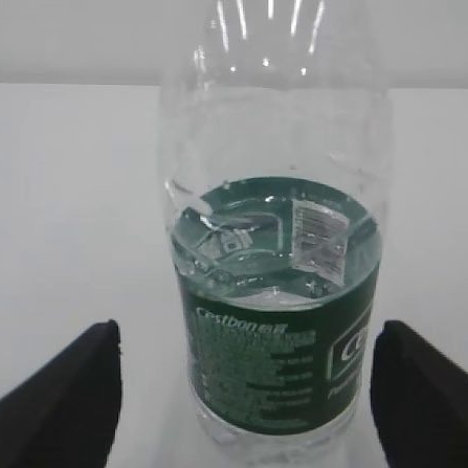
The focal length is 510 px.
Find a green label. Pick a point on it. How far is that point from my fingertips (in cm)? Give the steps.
Where the fingertips would meet: pixel (243, 340), depth ≈ 12.1 cm
Green label: pixel (277, 372), depth ≈ 13.7 cm
Forward = object depth - fingertip depth = 13.7 - 12.1 = 1.6 cm
Right of the fingertips ≈ 0.9 cm
Down from the fingertips ≈ 1.2 cm
Straight-line distance = √(forward² + right² + down²) = √(1.6² + 0.9² + 1.2²) = 2.2 cm
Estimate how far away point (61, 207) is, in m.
0.295
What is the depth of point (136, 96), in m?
0.408
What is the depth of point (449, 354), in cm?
20.9
